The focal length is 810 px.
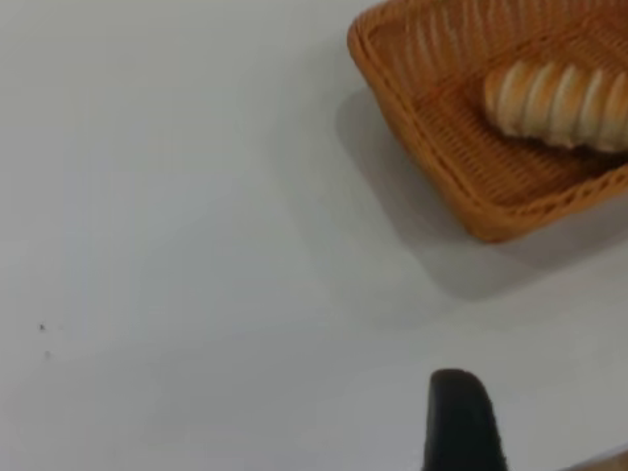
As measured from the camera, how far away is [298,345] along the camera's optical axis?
0.526 meters

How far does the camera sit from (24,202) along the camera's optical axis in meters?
0.593

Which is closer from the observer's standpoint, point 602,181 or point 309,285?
point 602,181

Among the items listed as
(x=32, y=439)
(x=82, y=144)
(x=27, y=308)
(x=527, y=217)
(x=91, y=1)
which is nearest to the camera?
(x=527, y=217)

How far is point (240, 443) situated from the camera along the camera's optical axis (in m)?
0.492

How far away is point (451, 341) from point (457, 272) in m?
0.052

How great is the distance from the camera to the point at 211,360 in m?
0.522

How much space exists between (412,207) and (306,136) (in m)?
0.102

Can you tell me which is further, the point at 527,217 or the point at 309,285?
the point at 309,285

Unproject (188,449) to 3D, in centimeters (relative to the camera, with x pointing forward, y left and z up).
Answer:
(49.2, 7.6, -13.0)

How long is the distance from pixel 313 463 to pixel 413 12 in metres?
0.314

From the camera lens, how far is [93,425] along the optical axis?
50.3 cm

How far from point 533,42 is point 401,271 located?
225 millimetres

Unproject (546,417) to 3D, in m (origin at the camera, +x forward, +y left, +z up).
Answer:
(0.494, -0.143, -0.112)

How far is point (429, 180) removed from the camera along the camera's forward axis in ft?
1.890

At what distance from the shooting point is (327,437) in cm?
49.2

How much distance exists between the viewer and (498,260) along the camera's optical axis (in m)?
0.555

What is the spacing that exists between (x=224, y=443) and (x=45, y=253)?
19.1cm

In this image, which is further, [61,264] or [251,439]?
[61,264]

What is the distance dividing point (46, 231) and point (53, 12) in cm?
22.4

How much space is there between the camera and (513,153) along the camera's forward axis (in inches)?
22.98

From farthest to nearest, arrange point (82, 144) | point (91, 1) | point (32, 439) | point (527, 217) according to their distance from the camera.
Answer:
1. point (91, 1)
2. point (82, 144)
3. point (32, 439)
4. point (527, 217)

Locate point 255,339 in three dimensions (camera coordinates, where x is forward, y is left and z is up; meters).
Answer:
(0.528, 0.038, -0.068)
